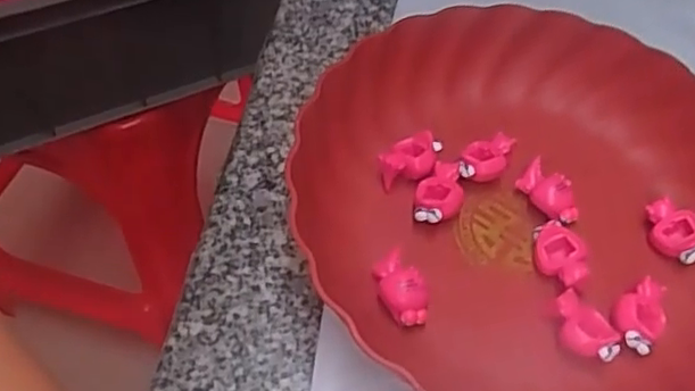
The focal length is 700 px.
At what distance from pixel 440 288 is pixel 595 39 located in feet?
0.58

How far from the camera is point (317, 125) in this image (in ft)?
1.19

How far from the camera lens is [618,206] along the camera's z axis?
0.40 meters

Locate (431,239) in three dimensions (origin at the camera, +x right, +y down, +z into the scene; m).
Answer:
(0.045, 0.023, 0.373)

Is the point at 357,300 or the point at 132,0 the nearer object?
the point at 357,300

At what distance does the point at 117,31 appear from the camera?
0.66m

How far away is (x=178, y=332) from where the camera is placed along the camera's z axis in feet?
1.13

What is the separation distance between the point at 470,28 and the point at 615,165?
11.6 cm

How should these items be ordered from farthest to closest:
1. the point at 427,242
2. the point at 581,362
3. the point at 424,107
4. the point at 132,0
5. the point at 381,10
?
1. the point at 132,0
2. the point at 381,10
3. the point at 424,107
4. the point at 427,242
5. the point at 581,362

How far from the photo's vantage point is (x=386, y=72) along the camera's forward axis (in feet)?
1.29

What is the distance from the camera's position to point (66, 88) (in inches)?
27.14

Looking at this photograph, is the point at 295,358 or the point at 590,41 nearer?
the point at 295,358

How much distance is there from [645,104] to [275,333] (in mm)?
247

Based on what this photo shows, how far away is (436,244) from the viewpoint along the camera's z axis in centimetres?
37.0

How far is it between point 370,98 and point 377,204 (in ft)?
0.20

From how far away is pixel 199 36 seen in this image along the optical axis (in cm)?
69.5

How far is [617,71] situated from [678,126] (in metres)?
0.05

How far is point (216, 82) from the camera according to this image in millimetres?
754

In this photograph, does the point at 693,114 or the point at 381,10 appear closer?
the point at 693,114

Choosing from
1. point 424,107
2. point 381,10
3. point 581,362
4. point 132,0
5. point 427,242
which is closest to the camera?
point 581,362

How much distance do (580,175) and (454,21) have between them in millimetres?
117

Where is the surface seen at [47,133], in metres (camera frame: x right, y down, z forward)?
(-0.301, -0.062, 0.708)

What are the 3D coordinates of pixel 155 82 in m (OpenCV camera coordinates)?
(-0.197, -0.116, 0.721)
